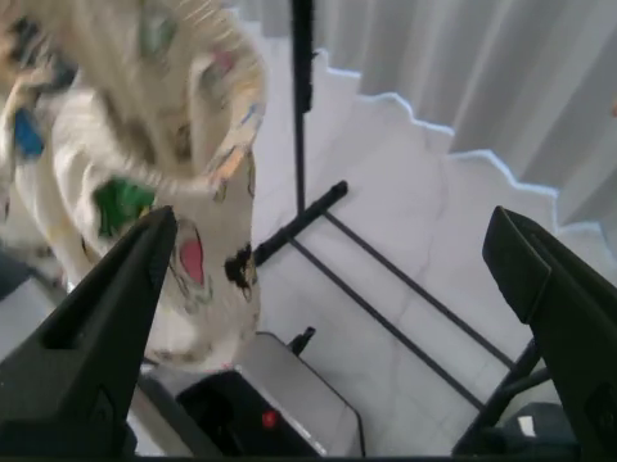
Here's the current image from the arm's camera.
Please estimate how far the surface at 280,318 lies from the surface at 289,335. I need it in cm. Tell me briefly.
The 3D distance between the surface at 280,318 and the surface at 289,335 comes to 5 centimeters.
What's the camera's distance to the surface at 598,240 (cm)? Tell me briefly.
The camera is separated from the surface at 598,240 by 125 centimeters.
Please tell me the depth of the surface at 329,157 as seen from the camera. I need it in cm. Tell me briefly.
The distance between the lens and the surface at 329,157 is 142 centimeters.
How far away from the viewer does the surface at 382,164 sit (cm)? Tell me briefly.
The camera is separated from the surface at 382,164 by 140 centimeters.
